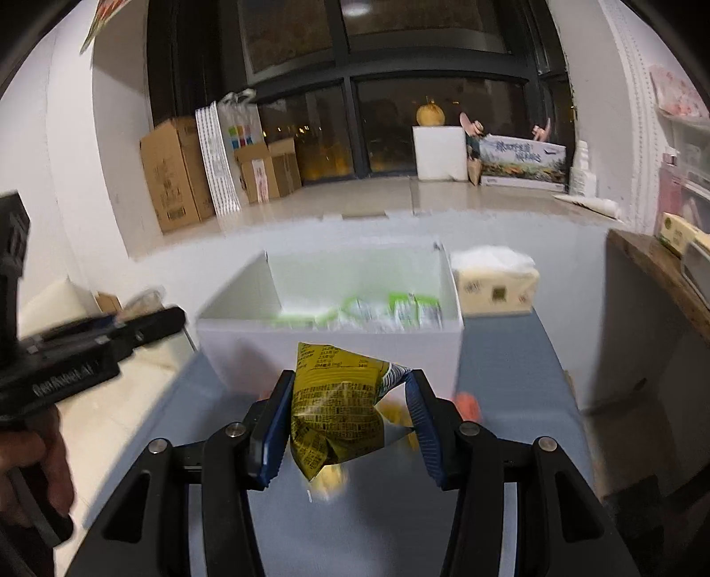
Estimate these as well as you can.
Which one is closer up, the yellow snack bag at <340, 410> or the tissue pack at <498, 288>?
The yellow snack bag

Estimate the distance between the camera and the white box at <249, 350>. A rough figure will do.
About 27cm

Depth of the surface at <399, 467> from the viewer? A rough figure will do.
About 23cm

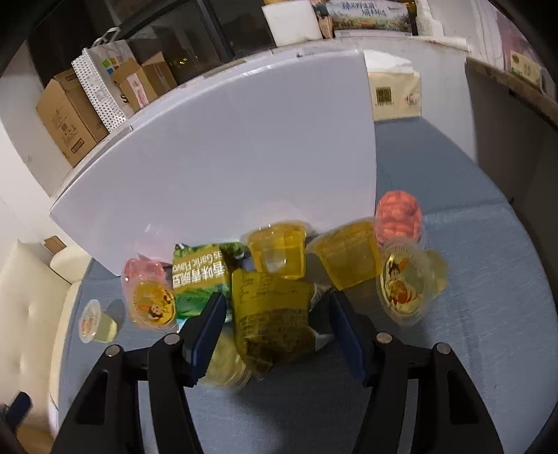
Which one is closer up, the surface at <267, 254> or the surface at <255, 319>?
The surface at <255, 319>

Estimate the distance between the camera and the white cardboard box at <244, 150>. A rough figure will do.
About 10cm

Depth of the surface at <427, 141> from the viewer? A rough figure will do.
About 20cm

